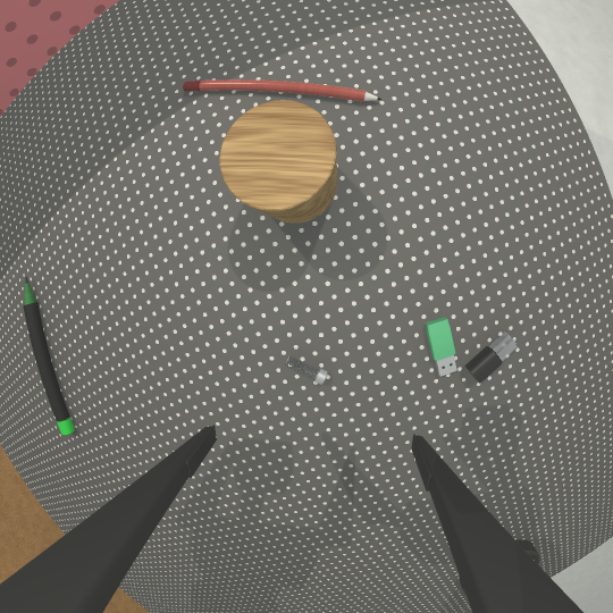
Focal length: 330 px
Operator: to get to the plug at x=490, y=358, which way does the gripper go and how far on each axis
Round it.
Robot: You'd move 4 inches right, 0 inches up and 3 inches forward.
Operator: Up or down, and how much, to bring the fingers in line with the cylinder at x=282, y=160 in the wrist camera picture? Round it.
Robot: Roughly 4 inches up.
Operator: In the direction the gripper is pointing, how far off is the plug at x=442, y=345? Round it.
Robot: Approx. 3 inches.
Operator: Tell me the along-axis distance from the gripper's tips to the bolt at x=309, y=370. Round it.
Robot: The bolt at x=309, y=370: 3 inches.
Operator: how much left or right till im lined up with the plug at x=442, y=345
Round it.
Robot: I'd say 3 inches right.
Operator: In which direction and by how much should the end effector translate sideways to align with the marker at x=45, y=361? Round it.
Robot: That's 9 inches left.
Operator: From the tips of the fingers, how far forward along the approach axis is the pen at x=279, y=87? Round it.
Robot: Around 3 inches to go.
